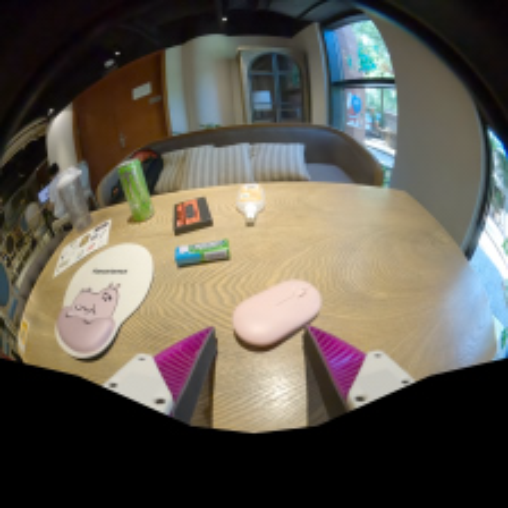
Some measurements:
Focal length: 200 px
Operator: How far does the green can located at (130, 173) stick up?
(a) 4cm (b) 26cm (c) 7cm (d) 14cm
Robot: (d) 14cm
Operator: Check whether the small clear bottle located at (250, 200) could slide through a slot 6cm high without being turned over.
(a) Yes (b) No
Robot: (a) Yes
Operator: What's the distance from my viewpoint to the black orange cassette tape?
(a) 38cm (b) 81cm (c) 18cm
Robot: (a) 38cm
